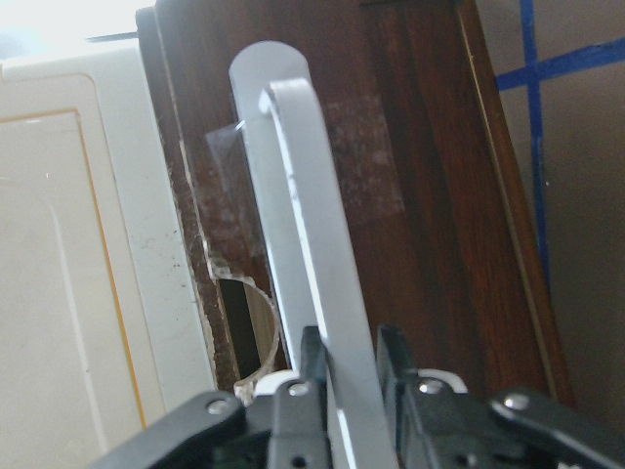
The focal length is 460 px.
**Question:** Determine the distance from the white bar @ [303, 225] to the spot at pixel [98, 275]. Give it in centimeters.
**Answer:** Roughly 15.4 cm.

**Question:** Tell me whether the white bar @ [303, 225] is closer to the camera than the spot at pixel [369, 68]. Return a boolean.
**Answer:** true

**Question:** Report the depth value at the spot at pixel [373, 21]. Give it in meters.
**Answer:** The spot at pixel [373, 21] sits about 0.273 m away.

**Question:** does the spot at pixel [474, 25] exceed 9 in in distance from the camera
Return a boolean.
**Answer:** true

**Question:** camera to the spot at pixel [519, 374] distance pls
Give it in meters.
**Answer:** Around 0.273 m.

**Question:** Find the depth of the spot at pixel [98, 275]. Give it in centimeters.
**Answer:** I'd estimate 23.8 cm.

